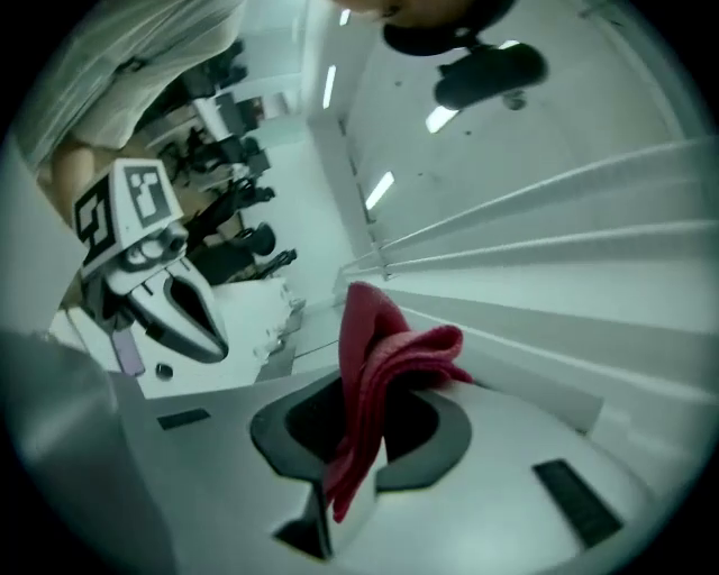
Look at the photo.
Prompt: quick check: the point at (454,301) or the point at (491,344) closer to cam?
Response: The point at (491,344).

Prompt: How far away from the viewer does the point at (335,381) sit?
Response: 8.1cm.

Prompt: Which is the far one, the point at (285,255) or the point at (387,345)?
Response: The point at (285,255).

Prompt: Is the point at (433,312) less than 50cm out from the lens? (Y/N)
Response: N.

